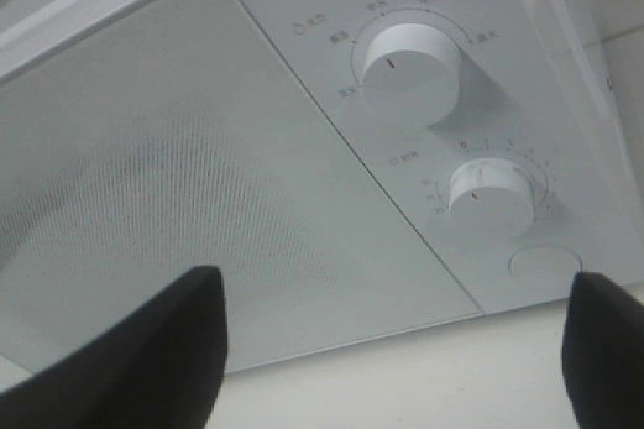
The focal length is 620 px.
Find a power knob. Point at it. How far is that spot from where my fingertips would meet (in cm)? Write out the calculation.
Where the fingertips would meet: pixel (398, 315), depth ≈ 12.0 cm
Power knob: pixel (413, 59), depth ≈ 21.8 cm
Forward = object depth - fingertip depth = 21.8 - 12.0 = 9.8 cm
Right of the fingertips ≈ 0.6 cm
Down from the fingertips ≈ -6.5 cm
Straight-line distance = √(forward² + right² + down²) = √(9.8² + 0.6² + (-6.5)²) = 11.8 cm
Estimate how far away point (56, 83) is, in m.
0.26
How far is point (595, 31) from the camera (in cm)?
47.5
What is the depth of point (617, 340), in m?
0.10
